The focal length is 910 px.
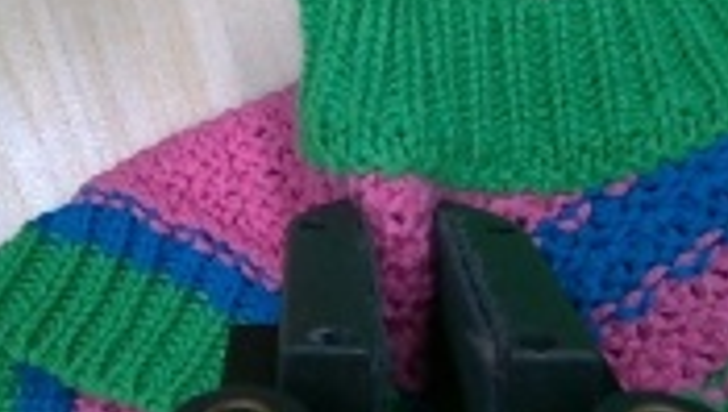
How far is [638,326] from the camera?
0.093m

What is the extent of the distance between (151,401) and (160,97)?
0.051 m

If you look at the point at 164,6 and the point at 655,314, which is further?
the point at 164,6

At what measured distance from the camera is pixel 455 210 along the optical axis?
9.6 centimetres

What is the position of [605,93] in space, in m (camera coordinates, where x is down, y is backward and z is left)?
(-0.012, -0.100, -0.026)

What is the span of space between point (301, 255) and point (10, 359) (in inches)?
1.53

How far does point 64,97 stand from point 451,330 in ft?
0.240

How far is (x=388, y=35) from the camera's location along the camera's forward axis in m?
0.103

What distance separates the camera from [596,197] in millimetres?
97

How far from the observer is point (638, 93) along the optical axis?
0.099m

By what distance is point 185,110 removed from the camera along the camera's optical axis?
0.424 ft

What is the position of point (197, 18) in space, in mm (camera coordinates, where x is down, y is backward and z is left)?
(-28, -133, 25)

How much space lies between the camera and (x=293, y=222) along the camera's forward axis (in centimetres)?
9.4

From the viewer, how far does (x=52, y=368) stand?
0.317 ft

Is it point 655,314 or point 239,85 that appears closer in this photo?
point 655,314

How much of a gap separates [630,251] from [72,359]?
0.198 feet

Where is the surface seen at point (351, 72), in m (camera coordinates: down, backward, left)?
(-0.015, -0.101, 0.002)

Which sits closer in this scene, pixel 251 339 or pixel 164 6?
pixel 251 339

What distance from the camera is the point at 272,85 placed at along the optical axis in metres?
0.130

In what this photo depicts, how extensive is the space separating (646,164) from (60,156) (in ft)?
0.262

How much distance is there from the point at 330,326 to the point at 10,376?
1.78 inches
